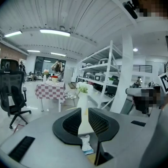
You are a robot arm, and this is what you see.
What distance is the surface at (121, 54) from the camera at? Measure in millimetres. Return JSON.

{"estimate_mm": 1018}

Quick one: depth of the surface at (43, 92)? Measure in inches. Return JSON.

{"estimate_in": 37.8}

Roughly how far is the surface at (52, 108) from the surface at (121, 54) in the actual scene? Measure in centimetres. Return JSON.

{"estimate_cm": 251.4}

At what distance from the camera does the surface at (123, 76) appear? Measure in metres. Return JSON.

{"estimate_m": 0.992}

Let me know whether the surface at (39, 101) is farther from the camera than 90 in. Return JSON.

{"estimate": false}

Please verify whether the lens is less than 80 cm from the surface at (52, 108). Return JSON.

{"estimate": false}

